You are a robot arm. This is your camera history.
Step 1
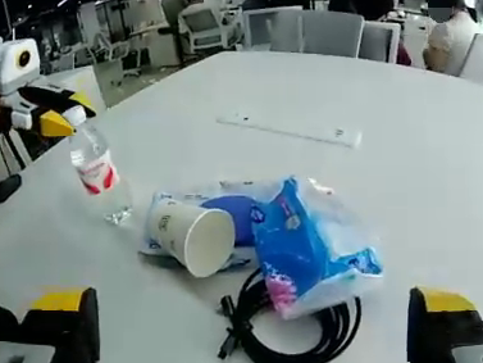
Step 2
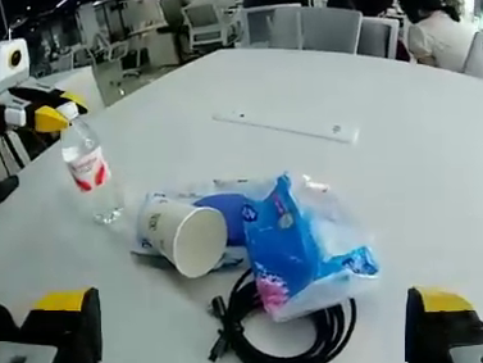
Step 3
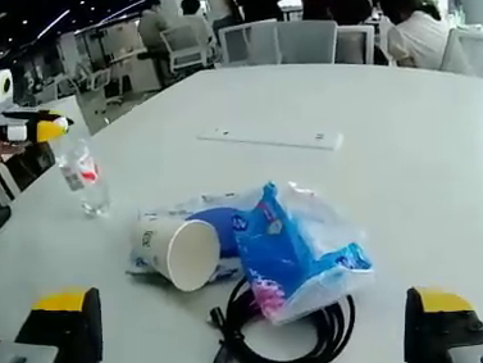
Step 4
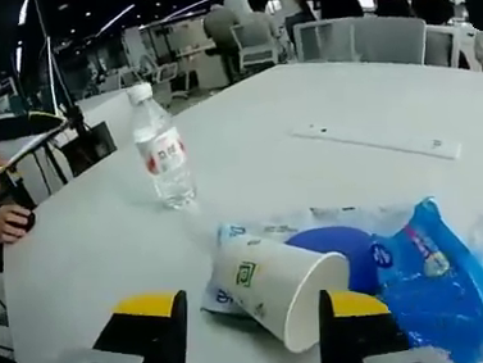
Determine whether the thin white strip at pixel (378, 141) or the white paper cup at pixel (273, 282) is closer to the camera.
The white paper cup is nearer.
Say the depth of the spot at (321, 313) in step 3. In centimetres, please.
Roughly 22.0 centimeters.
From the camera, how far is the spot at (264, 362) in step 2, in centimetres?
19.0 centimeters or so.
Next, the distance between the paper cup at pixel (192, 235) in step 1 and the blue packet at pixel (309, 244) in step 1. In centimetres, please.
They're about 10.6 centimeters apart.
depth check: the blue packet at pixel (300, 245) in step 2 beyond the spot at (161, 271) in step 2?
no
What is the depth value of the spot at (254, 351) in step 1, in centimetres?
About 20.6 centimeters.
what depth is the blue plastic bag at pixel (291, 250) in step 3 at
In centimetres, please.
Somewhere near 21.8 centimeters.
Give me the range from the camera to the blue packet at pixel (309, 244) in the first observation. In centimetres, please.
Depth: 22.5 centimeters.
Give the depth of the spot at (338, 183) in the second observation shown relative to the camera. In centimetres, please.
The depth is 36.5 centimeters.
